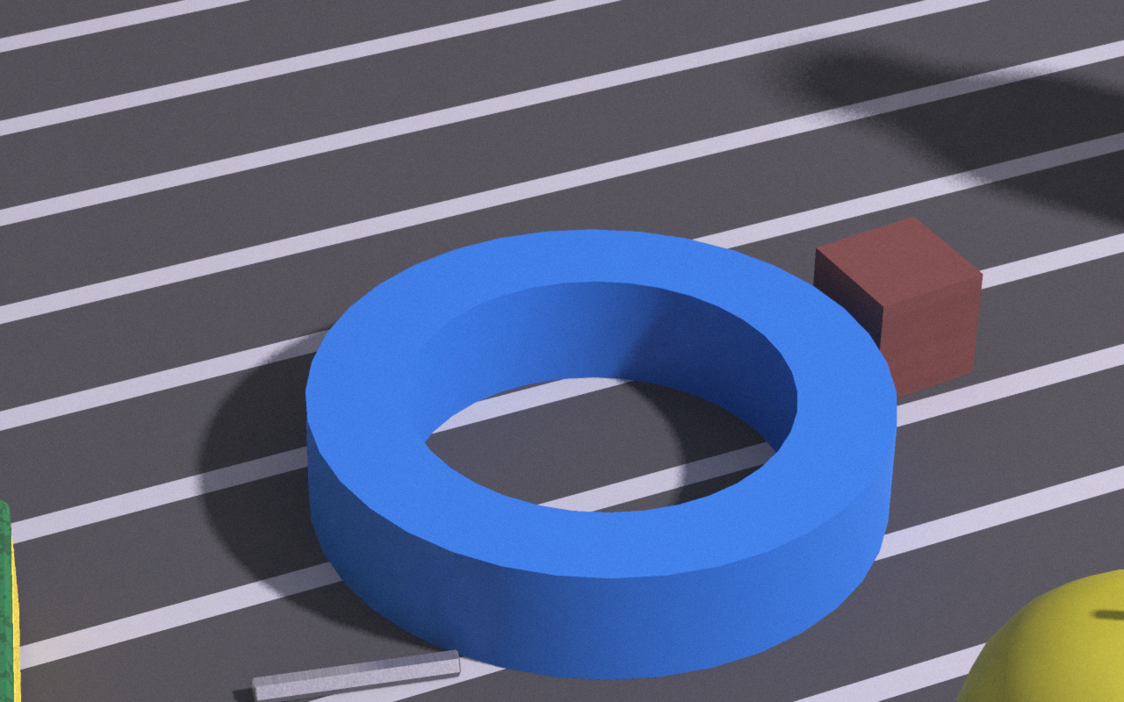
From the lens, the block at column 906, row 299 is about 27 inches away.
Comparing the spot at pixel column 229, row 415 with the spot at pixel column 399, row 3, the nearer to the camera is the spot at pixel column 229, row 415.
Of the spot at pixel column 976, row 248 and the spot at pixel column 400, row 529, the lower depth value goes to the spot at pixel column 400, row 529.
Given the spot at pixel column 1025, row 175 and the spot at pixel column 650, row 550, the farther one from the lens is the spot at pixel column 1025, row 175.
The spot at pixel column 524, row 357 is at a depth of 27 inches.
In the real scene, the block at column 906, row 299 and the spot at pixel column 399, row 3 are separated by 8 inches, point to point.
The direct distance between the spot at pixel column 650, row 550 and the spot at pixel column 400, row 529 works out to 2 inches.
